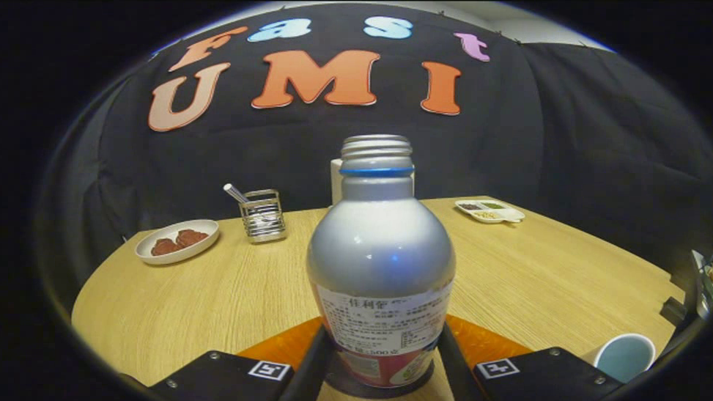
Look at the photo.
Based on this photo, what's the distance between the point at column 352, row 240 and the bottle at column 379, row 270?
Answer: Best guess: 0.6 in.
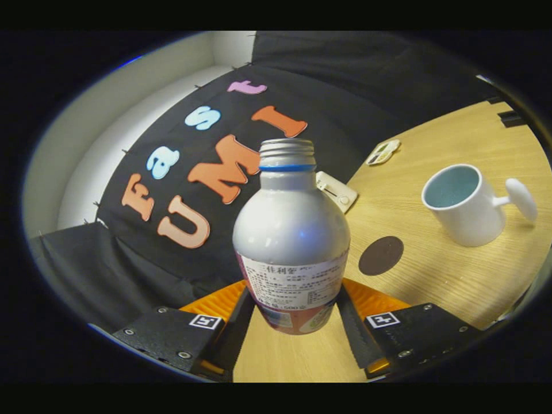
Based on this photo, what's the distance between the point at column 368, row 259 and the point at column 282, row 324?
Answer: Best guess: 8.2 in.
